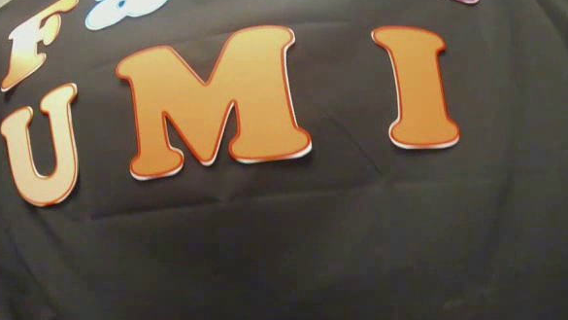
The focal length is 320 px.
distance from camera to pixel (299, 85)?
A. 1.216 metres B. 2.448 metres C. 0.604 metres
C.

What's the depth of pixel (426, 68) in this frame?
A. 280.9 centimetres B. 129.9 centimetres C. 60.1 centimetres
C.

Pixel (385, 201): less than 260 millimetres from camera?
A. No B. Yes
A.

